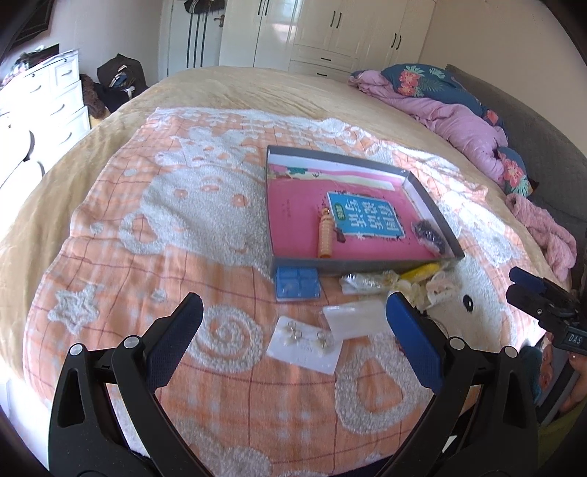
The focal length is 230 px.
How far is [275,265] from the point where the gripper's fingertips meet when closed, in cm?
9.6

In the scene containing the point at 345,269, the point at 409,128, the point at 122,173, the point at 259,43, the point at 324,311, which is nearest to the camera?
the point at 324,311

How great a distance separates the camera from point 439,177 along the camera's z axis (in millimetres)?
516

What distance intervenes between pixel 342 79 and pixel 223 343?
9.361ft

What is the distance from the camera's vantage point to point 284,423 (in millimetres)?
142

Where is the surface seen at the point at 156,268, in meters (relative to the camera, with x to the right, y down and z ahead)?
(-0.149, 0.038, 0.213)

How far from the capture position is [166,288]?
0.658ft

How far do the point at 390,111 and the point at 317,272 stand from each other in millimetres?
1264

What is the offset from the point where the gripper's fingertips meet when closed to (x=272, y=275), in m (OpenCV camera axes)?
(-0.022, 0.009, 0.108)

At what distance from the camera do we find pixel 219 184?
323 mm

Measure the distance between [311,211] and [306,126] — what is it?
347 millimetres

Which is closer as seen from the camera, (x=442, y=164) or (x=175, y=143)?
(x=175, y=143)

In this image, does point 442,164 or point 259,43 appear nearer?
point 442,164

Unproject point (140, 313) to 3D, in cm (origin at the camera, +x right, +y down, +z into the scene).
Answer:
(-15.0, 7.8, 17.4)

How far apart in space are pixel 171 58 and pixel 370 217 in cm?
347.5

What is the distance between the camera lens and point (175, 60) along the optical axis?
211.4cm

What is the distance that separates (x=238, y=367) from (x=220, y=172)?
11.14 inches

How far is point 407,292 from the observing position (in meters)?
0.223

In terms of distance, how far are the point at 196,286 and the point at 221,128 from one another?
396 mm

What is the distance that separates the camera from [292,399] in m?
0.157

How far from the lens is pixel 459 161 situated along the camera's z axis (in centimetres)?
77.5

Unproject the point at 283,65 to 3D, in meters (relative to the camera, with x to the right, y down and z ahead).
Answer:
(-0.108, -1.898, 2.022)

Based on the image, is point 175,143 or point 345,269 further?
point 175,143

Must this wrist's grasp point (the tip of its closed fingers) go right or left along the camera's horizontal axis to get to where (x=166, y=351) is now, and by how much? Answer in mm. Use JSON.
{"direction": "left", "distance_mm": 48}

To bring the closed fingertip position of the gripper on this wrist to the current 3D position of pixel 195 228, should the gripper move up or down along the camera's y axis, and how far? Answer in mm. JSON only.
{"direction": "up", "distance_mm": 42}

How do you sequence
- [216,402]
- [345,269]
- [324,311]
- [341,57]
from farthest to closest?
[341,57]
[345,269]
[324,311]
[216,402]

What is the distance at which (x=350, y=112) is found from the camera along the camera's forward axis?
2.594 feet
